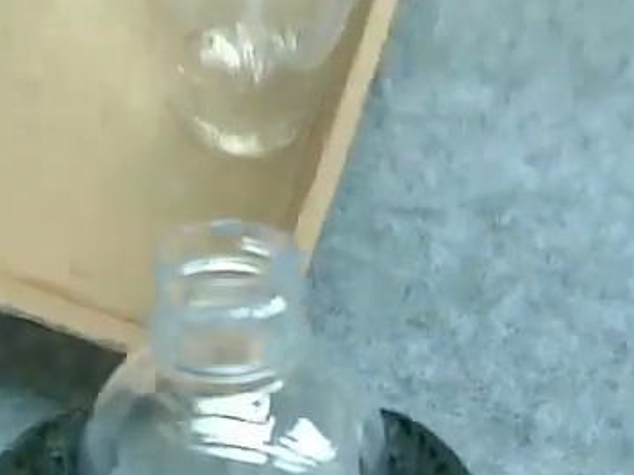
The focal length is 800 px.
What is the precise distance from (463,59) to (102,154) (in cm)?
10.3

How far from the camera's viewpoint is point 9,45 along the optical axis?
0.216 meters

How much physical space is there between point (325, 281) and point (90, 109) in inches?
3.13

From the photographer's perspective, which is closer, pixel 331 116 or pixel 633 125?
pixel 331 116

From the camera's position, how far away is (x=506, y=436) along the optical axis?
225 mm

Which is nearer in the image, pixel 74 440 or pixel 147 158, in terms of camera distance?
pixel 74 440

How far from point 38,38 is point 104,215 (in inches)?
2.00

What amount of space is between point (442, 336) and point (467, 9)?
3.58 inches

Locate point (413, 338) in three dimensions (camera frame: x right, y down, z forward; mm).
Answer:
(27, 28, 224)

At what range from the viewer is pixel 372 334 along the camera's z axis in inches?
8.79

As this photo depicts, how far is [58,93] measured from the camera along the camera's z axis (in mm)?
217

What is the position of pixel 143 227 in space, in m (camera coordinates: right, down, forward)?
(-0.047, -0.003, 0.217)

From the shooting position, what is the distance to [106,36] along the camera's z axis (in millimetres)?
219

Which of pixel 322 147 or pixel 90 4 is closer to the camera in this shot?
pixel 322 147

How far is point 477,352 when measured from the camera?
0.226m

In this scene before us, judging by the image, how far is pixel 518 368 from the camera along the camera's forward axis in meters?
0.226

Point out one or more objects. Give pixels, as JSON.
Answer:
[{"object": "open bottle", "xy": [225, 324]}]

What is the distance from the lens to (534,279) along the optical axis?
22.9cm
